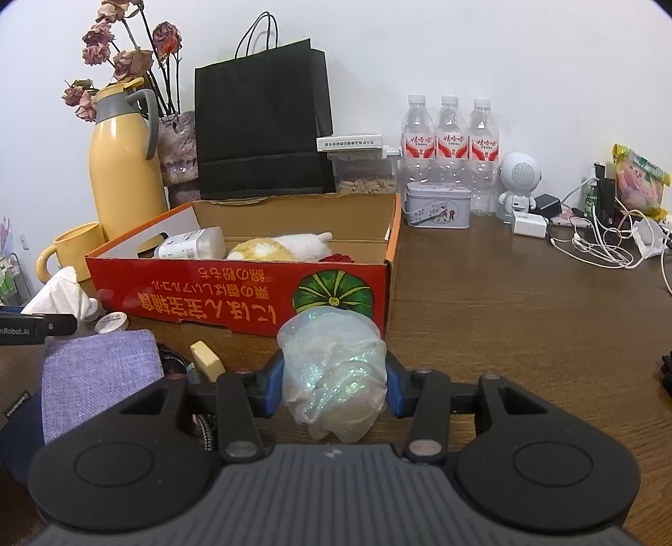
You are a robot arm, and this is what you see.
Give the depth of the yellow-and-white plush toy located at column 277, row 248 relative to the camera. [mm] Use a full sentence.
The z-distance from the camera to the yellow-and-white plush toy located at column 277, row 248 is 279 mm.
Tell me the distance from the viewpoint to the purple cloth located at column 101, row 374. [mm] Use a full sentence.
In this image, the depth of the purple cloth located at column 101, row 374 is roughly 157 mm.
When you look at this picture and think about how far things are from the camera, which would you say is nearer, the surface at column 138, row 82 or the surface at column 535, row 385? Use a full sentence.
Between the surface at column 535, row 385 and the surface at column 138, row 82, the nearer to the camera turns out to be the surface at column 535, row 385.
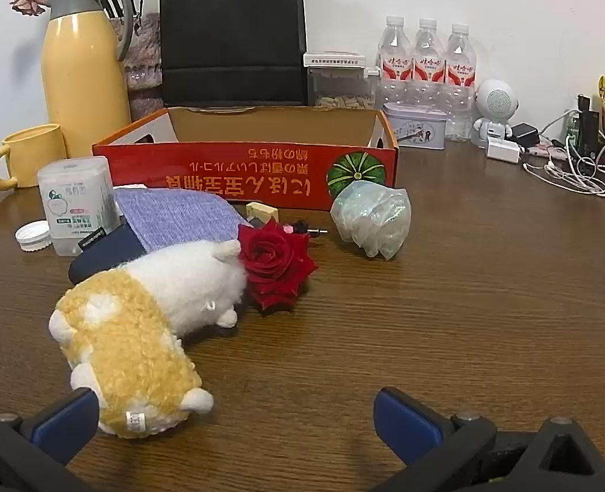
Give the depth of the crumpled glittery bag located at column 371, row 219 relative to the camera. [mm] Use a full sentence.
The z-distance from the camera to the crumpled glittery bag located at column 371, row 219 is 327 mm.
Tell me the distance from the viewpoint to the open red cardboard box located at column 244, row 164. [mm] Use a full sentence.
In this image, the depth of the open red cardboard box located at column 244, row 164 is roughly 424 mm.
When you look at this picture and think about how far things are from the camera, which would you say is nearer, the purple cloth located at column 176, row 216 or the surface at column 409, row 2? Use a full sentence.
Between the surface at column 409, row 2 and the purple cloth located at column 176, row 216, the nearer to the camera turns out to be the purple cloth located at column 176, row 216.
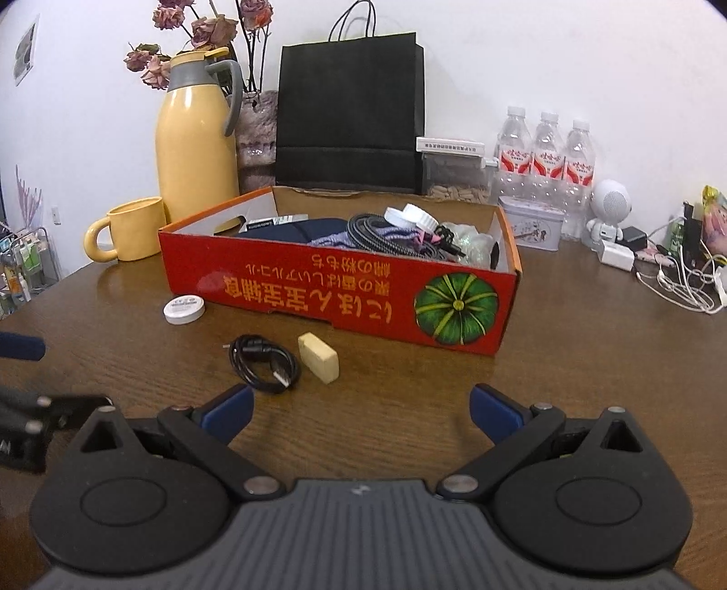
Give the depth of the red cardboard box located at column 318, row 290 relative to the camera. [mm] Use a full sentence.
The z-distance from the camera to the red cardboard box located at column 318, row 290 is 255 mm.
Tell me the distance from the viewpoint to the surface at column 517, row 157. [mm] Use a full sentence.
In this image, the depth of the surface at column 517, row 157 is roughly 487 mm.
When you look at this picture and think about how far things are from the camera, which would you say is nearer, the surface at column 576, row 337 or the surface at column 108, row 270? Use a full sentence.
Between the surface at column 108, row 270 and the surface at column 576, row 337, the nearer to the camera turns out to be the surface at column 576, row 337.
